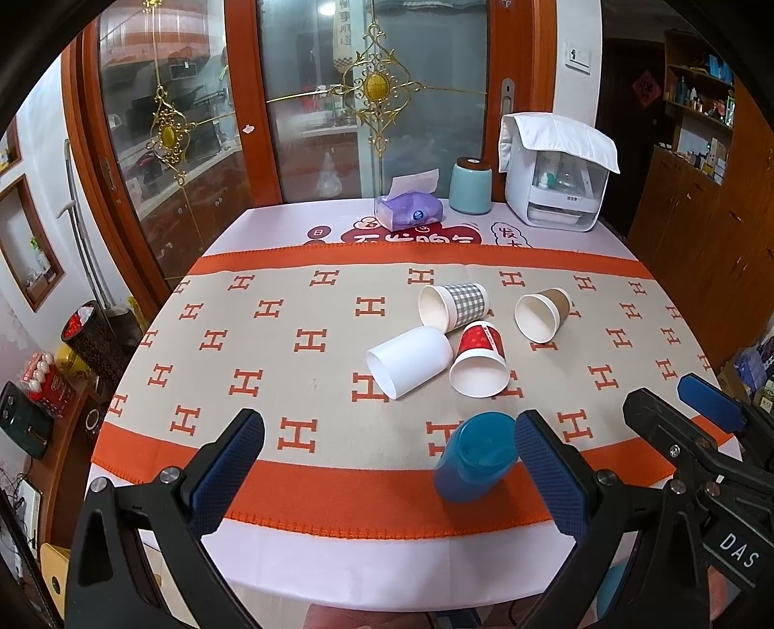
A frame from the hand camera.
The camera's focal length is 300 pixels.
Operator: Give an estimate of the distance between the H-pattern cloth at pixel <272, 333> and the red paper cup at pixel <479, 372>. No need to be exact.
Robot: About 12 inches
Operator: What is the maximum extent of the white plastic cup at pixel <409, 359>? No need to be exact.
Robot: About 4 inches
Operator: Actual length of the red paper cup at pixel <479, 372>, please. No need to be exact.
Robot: About 4 inches
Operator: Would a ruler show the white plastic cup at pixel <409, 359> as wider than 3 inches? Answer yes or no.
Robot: No
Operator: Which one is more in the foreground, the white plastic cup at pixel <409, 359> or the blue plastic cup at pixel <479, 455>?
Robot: The blue plastic cup
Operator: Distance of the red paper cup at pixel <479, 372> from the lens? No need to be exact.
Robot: About 13 inches
